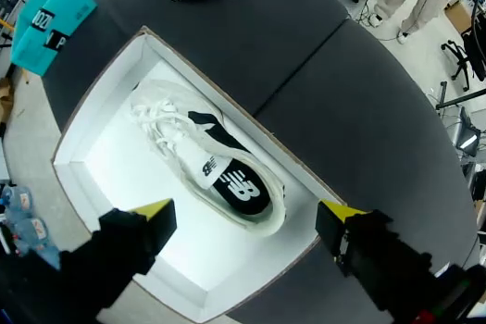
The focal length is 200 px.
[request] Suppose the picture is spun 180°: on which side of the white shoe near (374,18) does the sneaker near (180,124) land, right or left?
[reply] right
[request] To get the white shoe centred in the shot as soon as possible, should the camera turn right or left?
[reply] right
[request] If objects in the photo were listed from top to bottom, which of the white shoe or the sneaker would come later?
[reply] the sneaker
